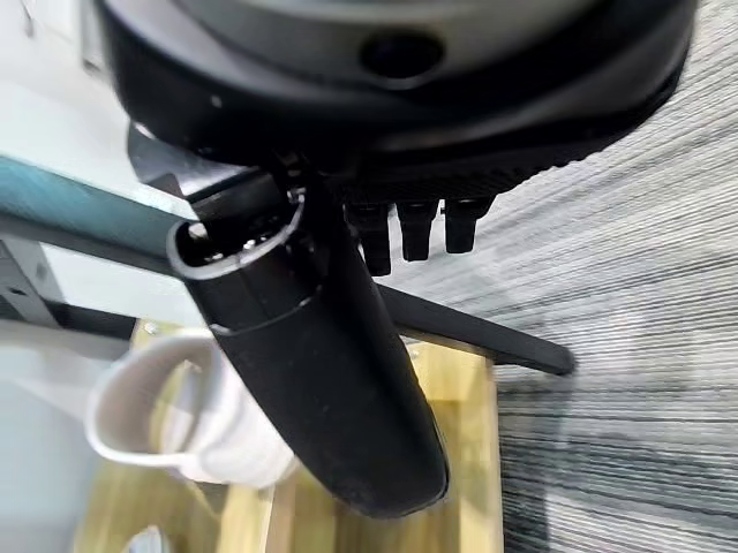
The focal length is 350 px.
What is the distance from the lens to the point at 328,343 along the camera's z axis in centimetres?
7.0

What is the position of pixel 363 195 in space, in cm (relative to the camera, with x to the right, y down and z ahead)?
(-0.1, -1.8, 6.9)

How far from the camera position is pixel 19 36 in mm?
789

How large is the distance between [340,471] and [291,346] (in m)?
0.041

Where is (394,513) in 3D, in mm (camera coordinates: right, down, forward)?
(8, 66, 101)

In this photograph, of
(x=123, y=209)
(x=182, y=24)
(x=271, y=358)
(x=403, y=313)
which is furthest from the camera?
(x=403, y=313)

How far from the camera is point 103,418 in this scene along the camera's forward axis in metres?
0.218

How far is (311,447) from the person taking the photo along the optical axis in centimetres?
8.2

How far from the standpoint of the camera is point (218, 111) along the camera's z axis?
0.048m

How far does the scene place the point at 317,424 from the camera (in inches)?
3.08

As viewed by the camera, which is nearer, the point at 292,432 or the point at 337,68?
the point at 337,68

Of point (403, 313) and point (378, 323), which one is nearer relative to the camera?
point (378, 323)

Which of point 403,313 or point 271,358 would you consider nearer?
point 271,358

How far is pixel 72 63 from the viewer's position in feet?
2.796

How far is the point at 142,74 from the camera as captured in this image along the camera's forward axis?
1.79 inches

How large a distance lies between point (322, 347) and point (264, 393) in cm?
1.7

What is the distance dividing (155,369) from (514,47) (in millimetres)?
263

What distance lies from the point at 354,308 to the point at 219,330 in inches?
1.03

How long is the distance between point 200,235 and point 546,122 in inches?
2.37

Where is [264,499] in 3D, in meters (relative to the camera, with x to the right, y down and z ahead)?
(-0.056, 0.116, 0.188)

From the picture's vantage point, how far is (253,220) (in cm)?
6.2

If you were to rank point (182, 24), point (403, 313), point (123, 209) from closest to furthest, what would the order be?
point (182, 24) → point (123, 209) → point (403, 313)

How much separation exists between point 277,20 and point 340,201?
0.033 meters
